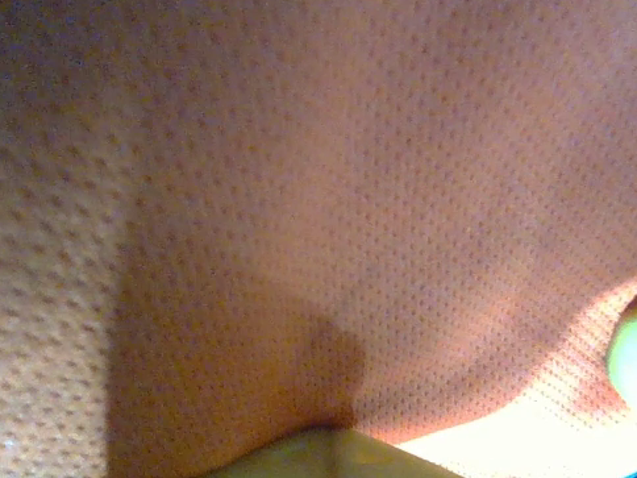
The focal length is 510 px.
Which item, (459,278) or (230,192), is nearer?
(230,192)

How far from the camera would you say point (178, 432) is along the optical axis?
0.077m

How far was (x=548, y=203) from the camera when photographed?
0.089 metres

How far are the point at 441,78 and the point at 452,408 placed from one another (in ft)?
0.211

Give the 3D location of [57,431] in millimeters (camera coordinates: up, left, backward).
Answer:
(-25, 35, -66)

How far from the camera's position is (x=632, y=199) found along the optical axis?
9.3 centimetres

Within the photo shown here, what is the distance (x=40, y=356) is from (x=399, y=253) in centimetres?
5.3

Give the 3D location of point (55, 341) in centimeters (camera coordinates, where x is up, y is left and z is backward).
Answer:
(-1.3, 3.3, -6.3)

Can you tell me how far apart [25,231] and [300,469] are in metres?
0.048

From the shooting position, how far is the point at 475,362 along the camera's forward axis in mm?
98

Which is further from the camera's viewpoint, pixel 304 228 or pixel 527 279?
pixel 527 279

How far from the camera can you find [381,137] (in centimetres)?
7.3

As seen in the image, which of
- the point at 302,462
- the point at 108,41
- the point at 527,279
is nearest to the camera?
the point at 108,41

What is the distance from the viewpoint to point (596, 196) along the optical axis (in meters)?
0.092

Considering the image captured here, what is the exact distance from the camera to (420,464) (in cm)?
7.3

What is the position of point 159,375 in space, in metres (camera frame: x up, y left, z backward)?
(-0.019, 0.023, -0.072)

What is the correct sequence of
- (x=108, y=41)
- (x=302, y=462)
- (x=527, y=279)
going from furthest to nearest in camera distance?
(x=527, y=279), (x=302, y=462), (x=108, y=41)

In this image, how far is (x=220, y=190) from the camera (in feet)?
0.218

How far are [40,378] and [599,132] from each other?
9.3 centimetres

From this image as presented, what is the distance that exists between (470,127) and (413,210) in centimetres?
1.5

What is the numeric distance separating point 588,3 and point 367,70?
0.036m

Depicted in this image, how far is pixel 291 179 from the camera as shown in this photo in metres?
0.070
